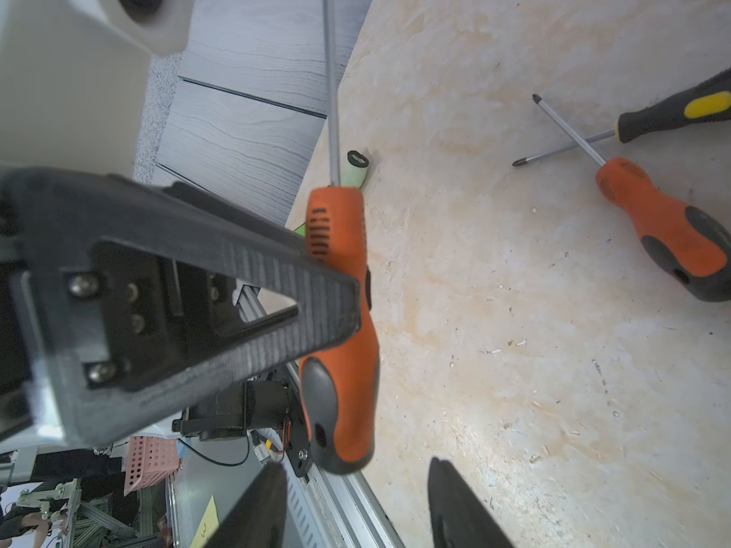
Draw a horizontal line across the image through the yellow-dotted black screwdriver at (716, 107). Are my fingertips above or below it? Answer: below
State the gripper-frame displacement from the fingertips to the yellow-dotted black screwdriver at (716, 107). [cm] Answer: 20.2 cm right, 9.7 cm up, 13.9 cm forward
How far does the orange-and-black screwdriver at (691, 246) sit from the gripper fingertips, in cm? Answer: 20.5 cm
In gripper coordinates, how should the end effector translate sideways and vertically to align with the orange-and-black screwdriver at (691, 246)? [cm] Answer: 17.7 cm right, 3.4 cm up
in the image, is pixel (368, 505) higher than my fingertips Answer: no
